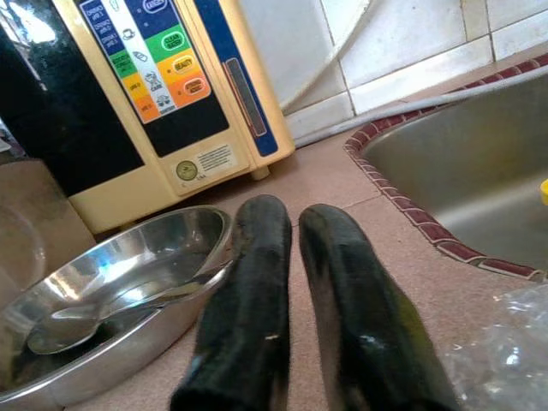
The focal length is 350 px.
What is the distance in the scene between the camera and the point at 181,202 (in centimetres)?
36.5

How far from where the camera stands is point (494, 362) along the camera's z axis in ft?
0.33

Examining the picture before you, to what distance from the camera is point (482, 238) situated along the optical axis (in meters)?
0.39

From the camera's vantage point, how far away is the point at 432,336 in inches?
4.61

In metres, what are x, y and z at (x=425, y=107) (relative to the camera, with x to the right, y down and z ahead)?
(0.170, -0.112, 0.390)

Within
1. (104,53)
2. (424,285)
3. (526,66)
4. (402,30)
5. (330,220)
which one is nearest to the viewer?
(330,220)

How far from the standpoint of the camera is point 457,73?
0.46 m

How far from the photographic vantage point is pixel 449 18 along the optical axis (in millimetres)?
438

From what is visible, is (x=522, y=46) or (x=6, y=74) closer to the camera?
(x=6, y=74)

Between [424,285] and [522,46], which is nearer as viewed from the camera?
[424,285]

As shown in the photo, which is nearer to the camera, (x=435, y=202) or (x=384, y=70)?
(x=435, y=202)

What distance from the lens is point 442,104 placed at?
0.39 meters

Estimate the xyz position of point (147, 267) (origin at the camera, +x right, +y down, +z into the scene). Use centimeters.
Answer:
(-9.4, 4.5, 24.9)

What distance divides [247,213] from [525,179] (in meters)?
0.44

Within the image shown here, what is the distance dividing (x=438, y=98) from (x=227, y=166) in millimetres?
251

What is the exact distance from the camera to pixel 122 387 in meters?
0.16

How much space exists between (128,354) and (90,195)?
0.22 m

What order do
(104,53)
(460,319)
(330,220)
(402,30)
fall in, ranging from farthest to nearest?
1. (402,30)
2. (104,53)
3. (460,319)
4. (330,220)

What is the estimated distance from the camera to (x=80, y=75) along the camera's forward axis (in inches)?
11.32

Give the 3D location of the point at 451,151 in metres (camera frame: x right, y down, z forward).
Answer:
(0.204, -0.062, 0.399)

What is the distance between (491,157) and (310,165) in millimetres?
226

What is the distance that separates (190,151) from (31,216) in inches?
5.36
